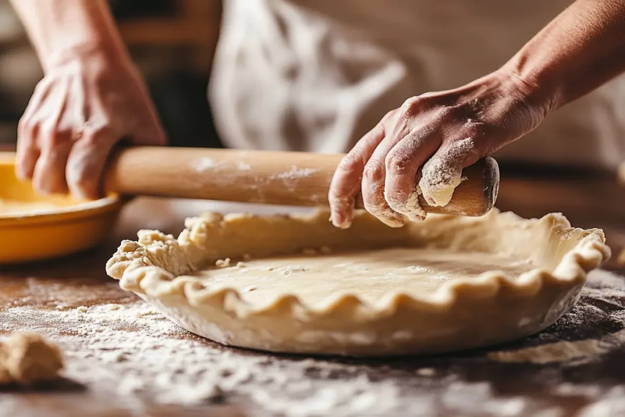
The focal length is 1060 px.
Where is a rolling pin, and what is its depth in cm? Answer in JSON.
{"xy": [267, 178], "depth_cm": 59.0}
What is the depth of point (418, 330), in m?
0.435
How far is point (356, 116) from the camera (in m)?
0.851
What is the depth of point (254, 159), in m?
0.599
